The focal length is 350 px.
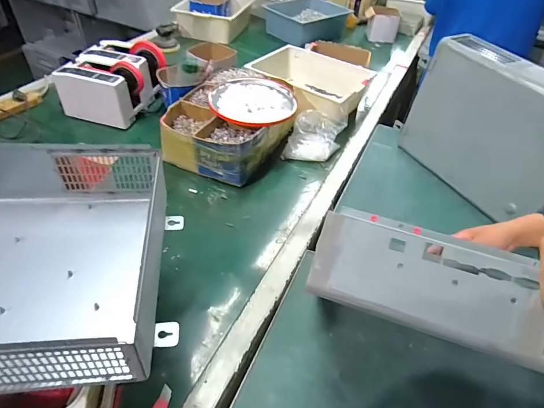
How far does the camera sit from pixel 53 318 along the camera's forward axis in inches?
18.60

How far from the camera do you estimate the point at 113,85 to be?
0.929 m

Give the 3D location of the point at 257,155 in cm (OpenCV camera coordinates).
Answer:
(-3.7, -12.0, 88.8)

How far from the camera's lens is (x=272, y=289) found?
69.0 centimetres

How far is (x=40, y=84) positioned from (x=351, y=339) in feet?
3.786

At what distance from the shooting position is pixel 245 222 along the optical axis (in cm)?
81.2

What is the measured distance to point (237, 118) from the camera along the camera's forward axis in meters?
0.900

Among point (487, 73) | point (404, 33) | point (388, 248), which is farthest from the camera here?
point (404, 33)

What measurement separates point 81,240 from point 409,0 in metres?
1.811

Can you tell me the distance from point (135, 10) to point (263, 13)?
56.0 cm

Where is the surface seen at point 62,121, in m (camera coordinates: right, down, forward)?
(-0.603, -0.236, 1.003)

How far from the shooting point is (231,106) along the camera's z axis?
918 mm

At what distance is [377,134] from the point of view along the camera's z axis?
1129 mm

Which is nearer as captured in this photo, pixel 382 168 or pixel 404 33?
pixel 382 168

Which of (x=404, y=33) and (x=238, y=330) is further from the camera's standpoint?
(x=404, y=33)

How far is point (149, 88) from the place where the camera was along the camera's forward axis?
1085 millimetres

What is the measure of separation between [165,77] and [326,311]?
2.544ft

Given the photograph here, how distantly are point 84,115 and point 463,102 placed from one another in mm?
999

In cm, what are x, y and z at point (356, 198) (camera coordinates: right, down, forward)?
(20.6, -1.3, 86.5)

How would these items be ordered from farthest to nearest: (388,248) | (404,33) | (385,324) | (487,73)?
(404,33) → (487,73) → (385,324) → (388,248)

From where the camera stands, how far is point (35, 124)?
0.964 m

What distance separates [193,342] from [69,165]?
0.357 m

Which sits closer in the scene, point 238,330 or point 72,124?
point 238,330
